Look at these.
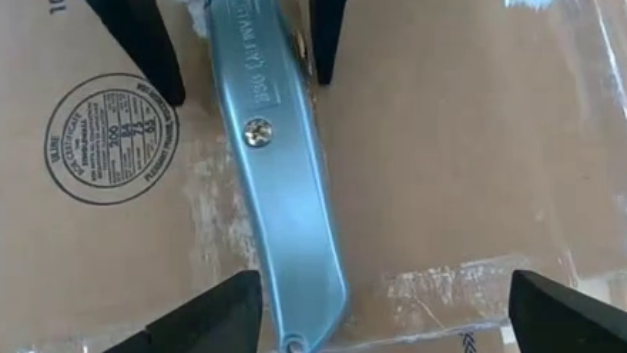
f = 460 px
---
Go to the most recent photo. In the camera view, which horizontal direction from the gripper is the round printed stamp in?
left
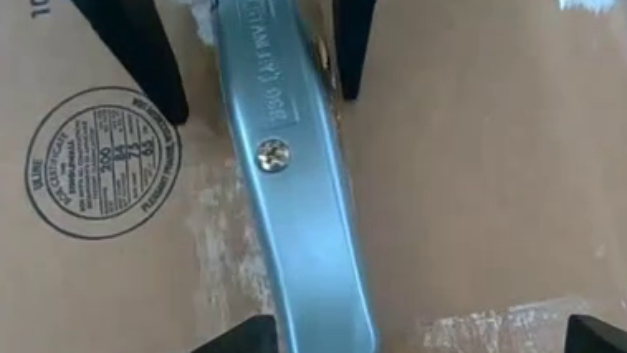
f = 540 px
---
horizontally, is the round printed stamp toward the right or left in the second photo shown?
left
